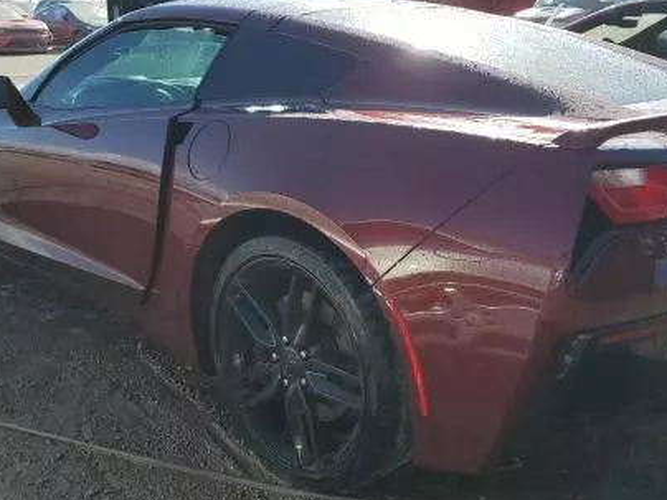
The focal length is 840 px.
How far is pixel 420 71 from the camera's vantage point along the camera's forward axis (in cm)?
229

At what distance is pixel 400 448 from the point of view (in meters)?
2.19

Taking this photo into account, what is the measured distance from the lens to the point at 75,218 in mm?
3075

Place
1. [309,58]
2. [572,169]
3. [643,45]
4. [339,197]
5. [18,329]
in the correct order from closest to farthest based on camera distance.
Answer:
[572,169] → [339,197] → [309,58] → [18,329] → [643,45]

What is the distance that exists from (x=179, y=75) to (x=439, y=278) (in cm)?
155

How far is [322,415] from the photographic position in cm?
238

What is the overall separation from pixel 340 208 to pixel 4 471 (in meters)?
1.26

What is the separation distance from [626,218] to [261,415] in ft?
4.14

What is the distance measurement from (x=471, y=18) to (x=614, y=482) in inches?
61.9

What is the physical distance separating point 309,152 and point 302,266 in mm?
302

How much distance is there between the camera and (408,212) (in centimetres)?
199

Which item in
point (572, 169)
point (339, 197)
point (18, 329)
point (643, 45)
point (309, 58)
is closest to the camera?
point (572, 169)

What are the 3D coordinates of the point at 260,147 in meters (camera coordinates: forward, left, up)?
(2.36, 0.20, 0.29)

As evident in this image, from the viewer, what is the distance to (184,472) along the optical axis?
247 cm

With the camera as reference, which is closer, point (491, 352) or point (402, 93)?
point (491, 352)

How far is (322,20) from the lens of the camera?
103 inches

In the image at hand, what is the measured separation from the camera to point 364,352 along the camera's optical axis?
2127 millimetres

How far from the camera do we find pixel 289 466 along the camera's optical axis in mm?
2417

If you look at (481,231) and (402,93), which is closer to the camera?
(481,231)

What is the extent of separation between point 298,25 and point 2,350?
1707 millimetres

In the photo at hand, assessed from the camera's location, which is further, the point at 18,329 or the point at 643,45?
the point at 643,45

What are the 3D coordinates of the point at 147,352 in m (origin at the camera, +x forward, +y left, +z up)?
(3.29, 0.72, -0.39)

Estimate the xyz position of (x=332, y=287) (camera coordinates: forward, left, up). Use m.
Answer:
(2.17, 0.00, -0.10)
